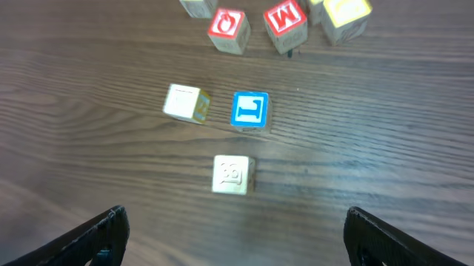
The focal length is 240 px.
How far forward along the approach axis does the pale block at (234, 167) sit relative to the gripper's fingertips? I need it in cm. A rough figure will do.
~10 centimetres
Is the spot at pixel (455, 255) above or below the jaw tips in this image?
below
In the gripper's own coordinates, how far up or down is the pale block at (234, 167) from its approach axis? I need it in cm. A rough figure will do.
down: 4 centimetres
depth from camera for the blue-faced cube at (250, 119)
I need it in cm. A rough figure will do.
~20 centimetres
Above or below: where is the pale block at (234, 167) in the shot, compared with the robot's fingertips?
above
